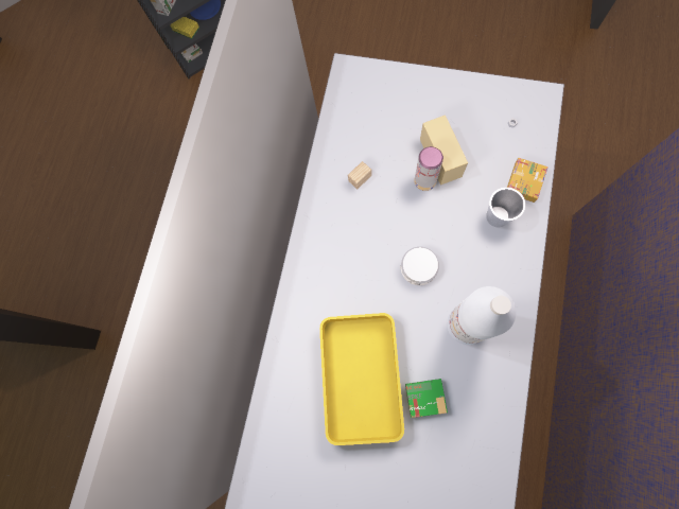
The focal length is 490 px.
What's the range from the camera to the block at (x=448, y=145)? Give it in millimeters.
~1102 mm.
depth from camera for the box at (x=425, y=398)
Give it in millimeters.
~1027 mm.
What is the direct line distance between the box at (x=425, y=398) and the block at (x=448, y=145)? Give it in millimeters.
~559 mm.
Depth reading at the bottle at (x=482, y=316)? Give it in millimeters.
~823 mm.
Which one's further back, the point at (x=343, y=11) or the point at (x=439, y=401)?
The point at (x=343, y=11).
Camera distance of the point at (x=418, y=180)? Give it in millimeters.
~1125 mm.
